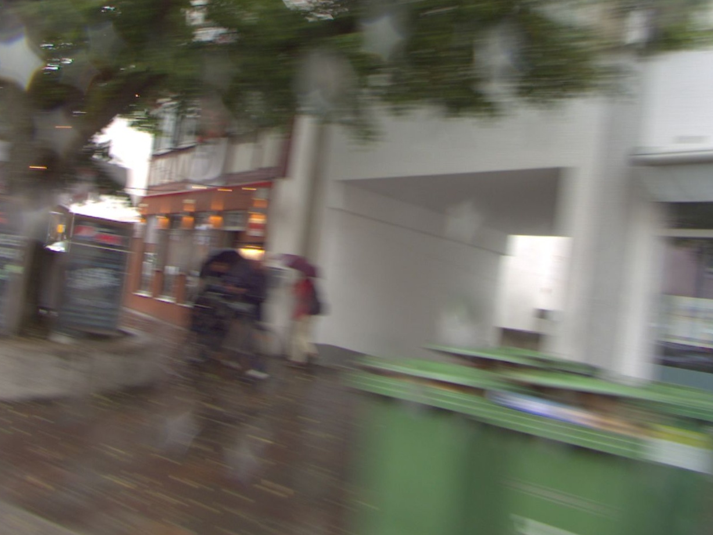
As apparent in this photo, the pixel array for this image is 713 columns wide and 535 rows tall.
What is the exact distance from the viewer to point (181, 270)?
40.7 feet

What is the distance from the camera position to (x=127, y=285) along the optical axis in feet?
21.1

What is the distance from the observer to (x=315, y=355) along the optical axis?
8875 mm

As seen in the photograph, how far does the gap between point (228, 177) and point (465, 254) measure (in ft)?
17.0

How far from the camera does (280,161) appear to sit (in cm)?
1007

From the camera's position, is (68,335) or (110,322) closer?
(68,335)

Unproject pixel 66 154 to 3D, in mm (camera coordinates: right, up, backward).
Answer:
(-3254, 1221, -6208)

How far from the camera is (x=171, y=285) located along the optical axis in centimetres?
1295

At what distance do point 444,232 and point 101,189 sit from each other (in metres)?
6.83

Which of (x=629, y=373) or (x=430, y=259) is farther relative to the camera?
(x=430, y=259)

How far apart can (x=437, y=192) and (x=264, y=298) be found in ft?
11.5

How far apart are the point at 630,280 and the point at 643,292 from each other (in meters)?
0.24

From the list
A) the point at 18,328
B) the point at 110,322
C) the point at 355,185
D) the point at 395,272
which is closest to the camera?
the point at 18,328

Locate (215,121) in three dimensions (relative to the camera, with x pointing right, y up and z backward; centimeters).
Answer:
(-165, 163, -657)

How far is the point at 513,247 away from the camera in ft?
49.3

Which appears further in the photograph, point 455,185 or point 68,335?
point 455,185

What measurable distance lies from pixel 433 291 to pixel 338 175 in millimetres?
3373

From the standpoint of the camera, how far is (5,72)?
602 cm

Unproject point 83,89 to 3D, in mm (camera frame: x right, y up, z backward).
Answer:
(-3230, 2023, -6560)

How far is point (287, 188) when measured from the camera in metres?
10.1

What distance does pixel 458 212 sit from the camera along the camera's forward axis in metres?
11.3

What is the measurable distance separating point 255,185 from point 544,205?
4.97 m

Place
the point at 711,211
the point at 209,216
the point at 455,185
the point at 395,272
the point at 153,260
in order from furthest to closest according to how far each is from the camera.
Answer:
the point at 153,260 → the point at 209,216 → the point at 395,272 → the point at 455,185 → the point at 711,211
